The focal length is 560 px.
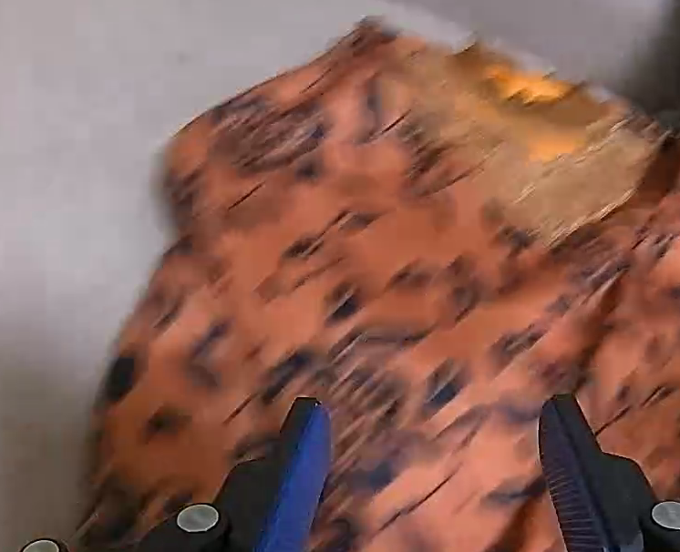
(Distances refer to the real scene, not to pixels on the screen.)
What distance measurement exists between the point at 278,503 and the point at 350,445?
0.376ft

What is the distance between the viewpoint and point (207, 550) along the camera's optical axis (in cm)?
7.1

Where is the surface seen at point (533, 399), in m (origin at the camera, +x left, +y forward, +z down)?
(-0.081, 0.226, 0.054)

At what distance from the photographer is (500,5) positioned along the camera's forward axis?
527 mm

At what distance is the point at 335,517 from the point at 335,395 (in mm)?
45

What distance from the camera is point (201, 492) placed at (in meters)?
0.17

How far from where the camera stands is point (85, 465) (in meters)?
0.20

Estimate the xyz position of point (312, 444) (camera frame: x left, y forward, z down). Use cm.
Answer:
(0.6, 10.2, 3.1)

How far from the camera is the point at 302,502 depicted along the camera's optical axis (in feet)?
0.30

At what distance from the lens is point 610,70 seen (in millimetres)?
539

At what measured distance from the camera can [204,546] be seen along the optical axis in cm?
7.1

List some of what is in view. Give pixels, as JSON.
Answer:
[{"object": "orange garment", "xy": [426, 300]}]

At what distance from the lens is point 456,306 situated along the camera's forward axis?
252 mm
